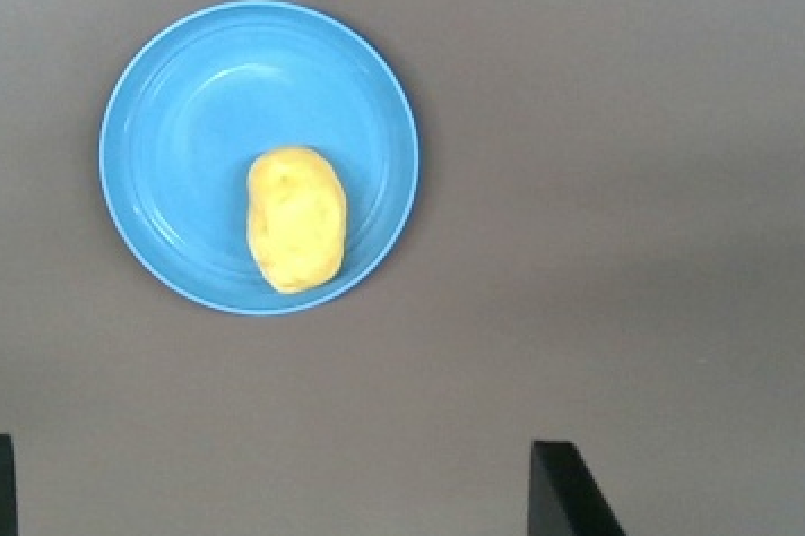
If a label said the blue plate at [238, 80] is longer than the potato, would the label be inaccurate?
a) no
b) yes
a
Would the blue plate at [238, 80] fit inside a box that only just holds the potato?
a) yes
b) no
b
